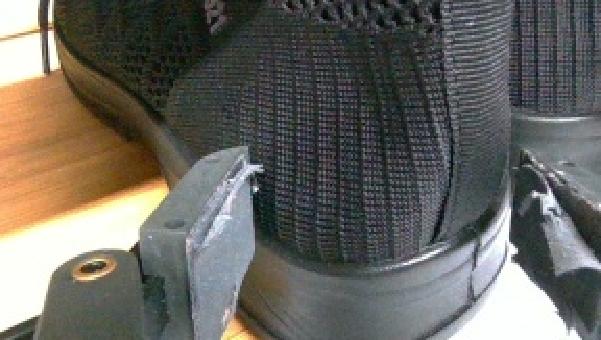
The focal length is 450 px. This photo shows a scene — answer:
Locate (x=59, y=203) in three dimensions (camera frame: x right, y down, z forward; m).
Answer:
(-0.086, 0.012, 0.172)

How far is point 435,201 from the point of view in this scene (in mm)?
100

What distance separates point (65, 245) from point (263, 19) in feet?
0.343

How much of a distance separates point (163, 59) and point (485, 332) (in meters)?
0.136

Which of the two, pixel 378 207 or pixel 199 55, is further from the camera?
pixel 199 55

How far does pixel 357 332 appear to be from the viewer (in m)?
0.112

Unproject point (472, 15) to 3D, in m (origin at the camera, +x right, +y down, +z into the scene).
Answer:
(0.035, -0.032, 0.089)

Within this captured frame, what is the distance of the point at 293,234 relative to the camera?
4.06 inches

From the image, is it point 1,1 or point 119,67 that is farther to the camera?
point 1,1

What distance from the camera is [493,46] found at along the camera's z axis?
0.308 ft

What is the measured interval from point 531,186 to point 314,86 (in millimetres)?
52

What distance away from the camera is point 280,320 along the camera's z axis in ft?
0.404

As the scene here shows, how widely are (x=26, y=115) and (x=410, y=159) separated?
0.178m

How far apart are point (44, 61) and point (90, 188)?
0.090 metres

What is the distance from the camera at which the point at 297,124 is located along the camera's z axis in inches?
4.24

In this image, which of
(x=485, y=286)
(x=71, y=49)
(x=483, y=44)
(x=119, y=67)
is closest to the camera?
(x=483, y=44)

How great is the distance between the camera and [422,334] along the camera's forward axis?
0.377ft

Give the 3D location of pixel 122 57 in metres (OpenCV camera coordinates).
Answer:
(-0.063, -0.040, 0.166)

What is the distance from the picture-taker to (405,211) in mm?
100

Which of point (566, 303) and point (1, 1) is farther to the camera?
point (1, 1)

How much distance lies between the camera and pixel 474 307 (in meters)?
0.120

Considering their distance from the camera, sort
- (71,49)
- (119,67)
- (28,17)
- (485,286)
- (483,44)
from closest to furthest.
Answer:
(483,44) < (485,286) < (119,67) < (71,49) < (28,17)

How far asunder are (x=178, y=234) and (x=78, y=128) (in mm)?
152
